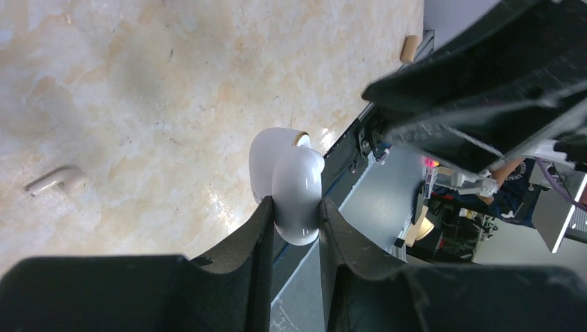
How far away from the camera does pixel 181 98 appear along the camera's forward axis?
0.825ft

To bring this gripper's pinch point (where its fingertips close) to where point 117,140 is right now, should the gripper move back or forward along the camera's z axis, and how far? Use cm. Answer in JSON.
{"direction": "forward", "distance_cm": 7.0}

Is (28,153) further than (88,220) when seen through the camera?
No

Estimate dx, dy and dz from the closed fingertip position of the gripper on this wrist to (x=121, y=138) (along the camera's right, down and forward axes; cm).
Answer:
(-13.2, -4.0, 7.2)

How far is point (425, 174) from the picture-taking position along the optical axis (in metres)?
1.000

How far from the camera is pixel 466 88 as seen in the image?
0.678 feet

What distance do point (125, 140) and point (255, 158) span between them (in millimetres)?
131

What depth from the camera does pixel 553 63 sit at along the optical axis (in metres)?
0.158

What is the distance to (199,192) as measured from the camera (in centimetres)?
29.0

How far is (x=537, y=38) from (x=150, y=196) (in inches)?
11.69

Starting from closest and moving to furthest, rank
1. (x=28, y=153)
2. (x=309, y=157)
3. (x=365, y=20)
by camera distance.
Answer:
(x=309, y=157), (x=28, y=153), (x=365, y=20)

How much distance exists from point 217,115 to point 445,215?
588.3 centimetres

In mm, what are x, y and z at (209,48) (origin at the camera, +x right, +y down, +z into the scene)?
(-78, -103, 260)

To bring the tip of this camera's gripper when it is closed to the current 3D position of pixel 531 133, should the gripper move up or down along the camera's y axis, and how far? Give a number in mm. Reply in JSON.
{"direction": "up", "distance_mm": 38}

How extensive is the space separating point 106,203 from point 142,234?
0.044m

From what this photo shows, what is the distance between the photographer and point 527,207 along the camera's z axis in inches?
51.06

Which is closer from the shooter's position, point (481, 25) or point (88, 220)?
point (481, 25)

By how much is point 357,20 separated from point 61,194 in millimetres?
421

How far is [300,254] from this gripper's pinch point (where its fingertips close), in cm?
34.0

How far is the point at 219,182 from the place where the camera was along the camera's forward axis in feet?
1.011

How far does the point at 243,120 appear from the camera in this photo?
313 millimetres

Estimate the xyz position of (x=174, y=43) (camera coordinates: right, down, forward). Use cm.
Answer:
(-9.8, -9.7, 23.6)

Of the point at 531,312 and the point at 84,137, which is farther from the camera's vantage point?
the point at 84,137

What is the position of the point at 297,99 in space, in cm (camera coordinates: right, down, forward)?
(-0.1, -8.3, 37.7)

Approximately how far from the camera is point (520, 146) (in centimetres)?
18.1

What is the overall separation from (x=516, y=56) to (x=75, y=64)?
27.9cm

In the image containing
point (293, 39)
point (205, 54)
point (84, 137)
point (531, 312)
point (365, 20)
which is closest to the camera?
point (531, 312)
